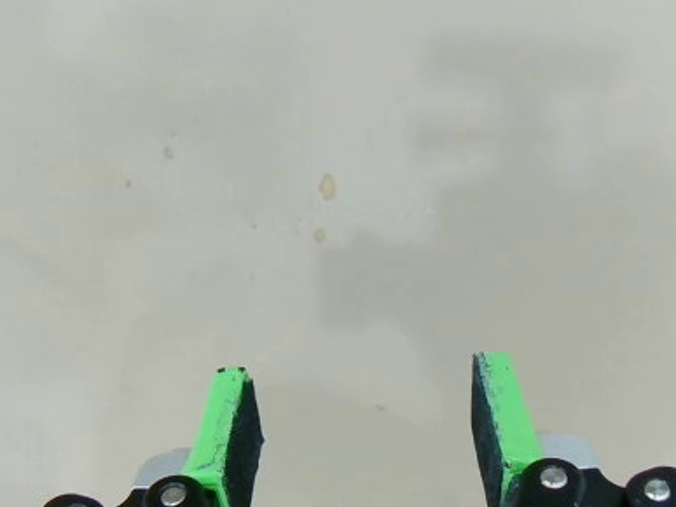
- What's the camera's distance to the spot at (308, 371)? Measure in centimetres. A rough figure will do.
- About 31 cm from the camera.
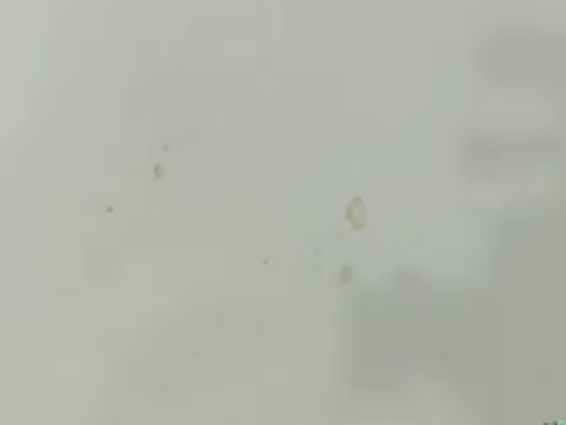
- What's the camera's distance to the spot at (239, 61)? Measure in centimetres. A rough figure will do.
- About 29 cm from the camera.
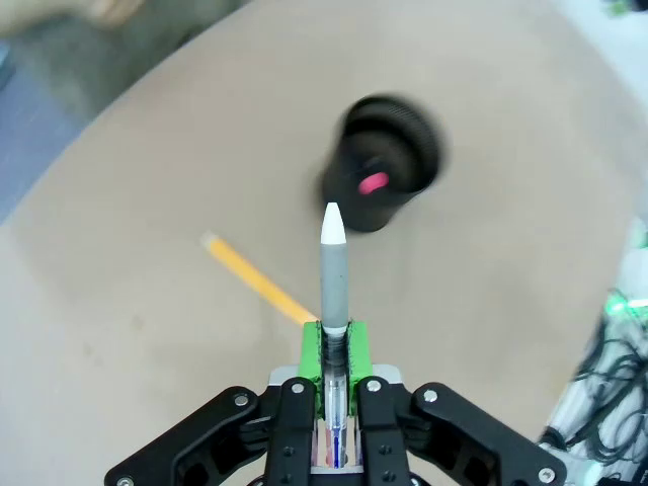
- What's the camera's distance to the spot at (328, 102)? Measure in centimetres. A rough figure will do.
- About 36 cm from the camera.
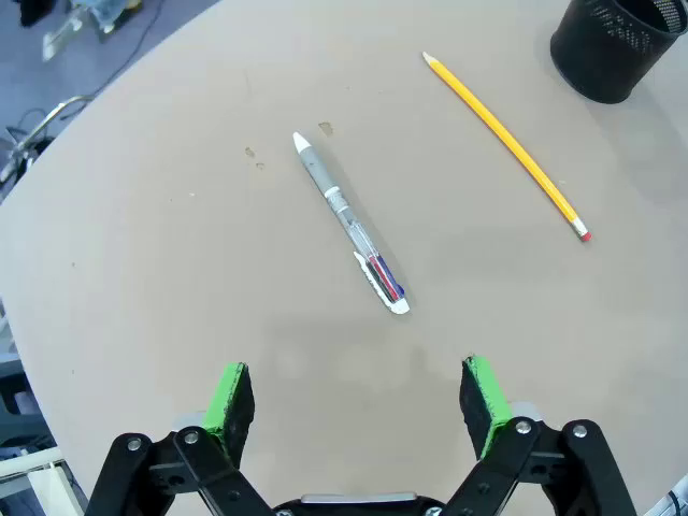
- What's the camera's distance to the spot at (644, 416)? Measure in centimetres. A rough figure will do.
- About 21 cm from the camera.
